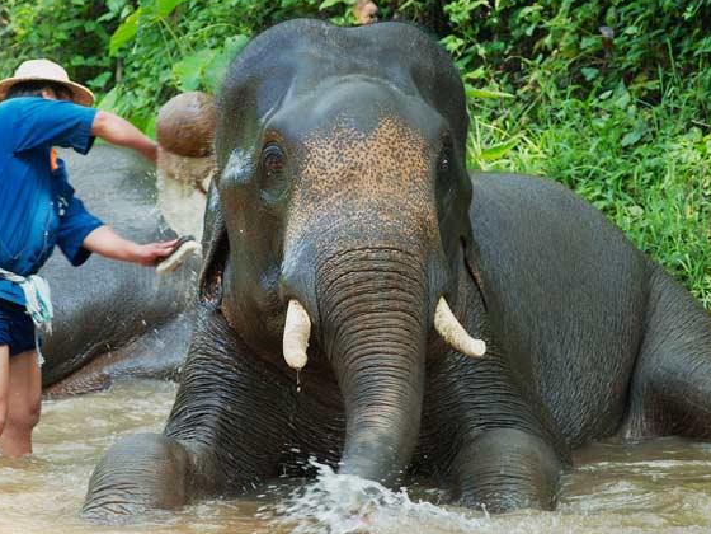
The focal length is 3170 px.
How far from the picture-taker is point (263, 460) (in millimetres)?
9332

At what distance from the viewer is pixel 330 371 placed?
29.0 ft

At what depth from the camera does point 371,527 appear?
23.9ft

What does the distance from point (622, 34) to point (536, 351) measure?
7640mm

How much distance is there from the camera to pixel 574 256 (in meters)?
11.5

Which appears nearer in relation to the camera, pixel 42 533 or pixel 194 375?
pixel 42 533

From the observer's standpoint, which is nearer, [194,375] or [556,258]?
[194,375]

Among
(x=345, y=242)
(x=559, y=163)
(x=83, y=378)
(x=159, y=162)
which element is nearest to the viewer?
(x=345, y=242)

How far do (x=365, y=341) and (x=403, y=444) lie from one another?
11.4 inches

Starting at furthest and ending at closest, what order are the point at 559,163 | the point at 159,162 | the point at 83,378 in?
1. the point at 559,163
2. the point at 83,378
3. the point at 159,162

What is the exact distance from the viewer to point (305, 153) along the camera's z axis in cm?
770

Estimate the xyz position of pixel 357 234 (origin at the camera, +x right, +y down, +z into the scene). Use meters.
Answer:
(0.00, -0.07, 7.26)

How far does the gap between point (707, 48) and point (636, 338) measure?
17.9 ft

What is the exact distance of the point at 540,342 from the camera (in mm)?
10851

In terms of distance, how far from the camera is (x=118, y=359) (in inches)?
540

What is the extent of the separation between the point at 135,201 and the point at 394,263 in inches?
290

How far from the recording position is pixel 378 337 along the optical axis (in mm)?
7180

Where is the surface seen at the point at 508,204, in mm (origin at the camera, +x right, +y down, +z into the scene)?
(546, -224, 11329)

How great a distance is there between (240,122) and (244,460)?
3.75 feet

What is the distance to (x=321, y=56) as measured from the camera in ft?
27.6

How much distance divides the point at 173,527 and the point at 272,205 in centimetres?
85

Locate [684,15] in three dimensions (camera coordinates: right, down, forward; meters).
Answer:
(1.77, -1.35, 17.07)

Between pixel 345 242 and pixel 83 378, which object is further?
pixel 83 378
